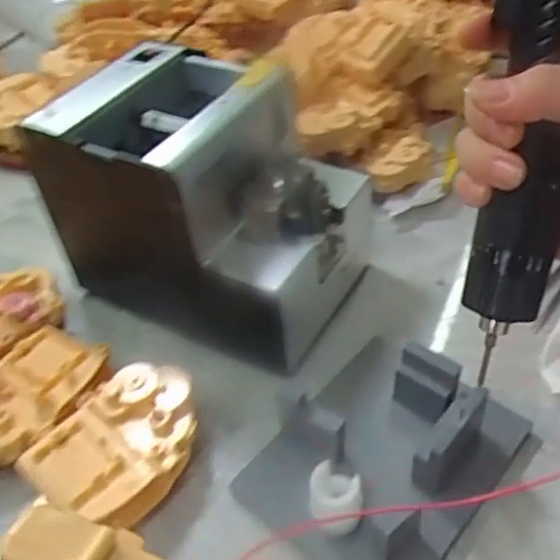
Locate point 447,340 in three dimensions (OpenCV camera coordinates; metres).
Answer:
(0.110, 0.040, 0.419)

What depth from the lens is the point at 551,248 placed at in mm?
270

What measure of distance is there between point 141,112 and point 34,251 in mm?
197

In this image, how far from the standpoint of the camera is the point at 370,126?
1.661 ft

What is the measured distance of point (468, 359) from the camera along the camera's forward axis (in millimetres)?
408

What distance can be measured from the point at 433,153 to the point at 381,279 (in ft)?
0.444

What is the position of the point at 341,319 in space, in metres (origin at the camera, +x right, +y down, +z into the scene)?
(0.042, 0.027, 0.434)

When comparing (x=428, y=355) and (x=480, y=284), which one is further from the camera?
(x=428, y=355)

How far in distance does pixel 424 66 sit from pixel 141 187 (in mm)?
313

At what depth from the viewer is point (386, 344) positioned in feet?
1.365

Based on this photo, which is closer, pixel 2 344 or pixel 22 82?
pixel 2 344

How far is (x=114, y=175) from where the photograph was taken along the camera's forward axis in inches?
13.97

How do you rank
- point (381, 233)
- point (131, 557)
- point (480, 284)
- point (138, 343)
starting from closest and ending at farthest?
point (131, 557), point (480, 284), point (138, 343), point (381, 233)

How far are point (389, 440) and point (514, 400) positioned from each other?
8.0 cm

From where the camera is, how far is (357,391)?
39.0 cm

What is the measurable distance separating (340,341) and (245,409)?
7.7cm

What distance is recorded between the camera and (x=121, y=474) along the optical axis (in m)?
0.331

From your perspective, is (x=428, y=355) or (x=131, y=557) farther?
(x=428, y=355)

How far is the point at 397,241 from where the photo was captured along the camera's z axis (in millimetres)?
492

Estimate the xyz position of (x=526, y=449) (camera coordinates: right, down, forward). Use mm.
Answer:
(137, 94, 354)

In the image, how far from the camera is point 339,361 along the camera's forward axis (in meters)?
0.405

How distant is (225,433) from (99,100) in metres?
0.228

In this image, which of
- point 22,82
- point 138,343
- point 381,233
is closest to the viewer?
point 138,343
